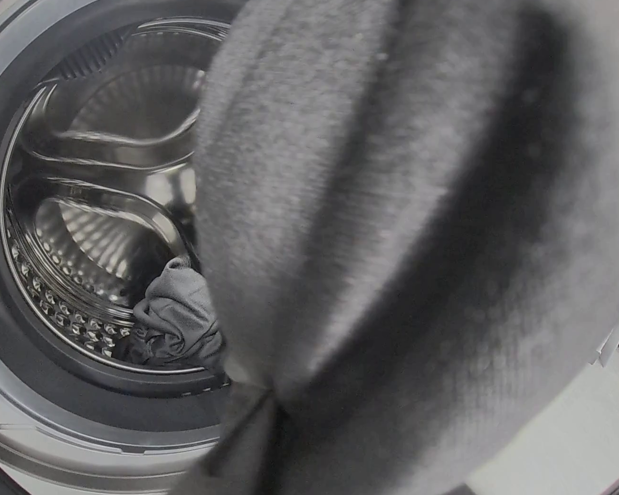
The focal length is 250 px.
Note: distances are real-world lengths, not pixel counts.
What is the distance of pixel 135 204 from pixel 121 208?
22 mm

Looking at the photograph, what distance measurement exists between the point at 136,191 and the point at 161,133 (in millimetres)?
90

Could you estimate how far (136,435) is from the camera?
0.423 feet

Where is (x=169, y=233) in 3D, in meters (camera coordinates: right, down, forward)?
(-0.216, -0.023, 0.352)

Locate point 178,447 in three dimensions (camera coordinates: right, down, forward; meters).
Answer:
(-0.110, 0.165, 0.152)

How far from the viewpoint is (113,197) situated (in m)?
0.296

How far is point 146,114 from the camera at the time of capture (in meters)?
0.282

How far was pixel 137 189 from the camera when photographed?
0.309 metres

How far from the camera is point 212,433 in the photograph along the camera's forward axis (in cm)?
17.3

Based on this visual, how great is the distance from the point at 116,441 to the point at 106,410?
25 millimetres

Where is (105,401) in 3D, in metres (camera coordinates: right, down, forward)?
(-0.153, 0.113, 0.131)

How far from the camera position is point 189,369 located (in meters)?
0.219

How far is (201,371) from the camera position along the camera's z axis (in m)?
0.223

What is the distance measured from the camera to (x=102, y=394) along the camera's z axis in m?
0.135

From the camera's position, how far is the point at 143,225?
1.102ft

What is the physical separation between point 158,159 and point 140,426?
0.323 meters

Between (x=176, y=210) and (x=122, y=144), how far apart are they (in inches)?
4.92

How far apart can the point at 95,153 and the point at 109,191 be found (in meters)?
0.057
